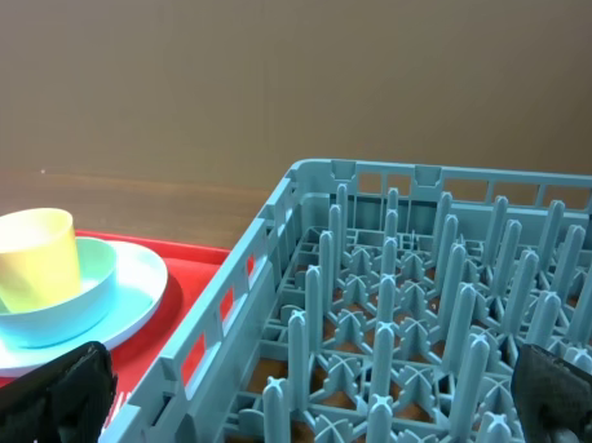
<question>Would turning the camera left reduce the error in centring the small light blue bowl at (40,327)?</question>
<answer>Yes.</answer>
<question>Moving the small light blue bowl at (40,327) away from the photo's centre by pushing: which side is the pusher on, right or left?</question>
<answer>Right.</answer>
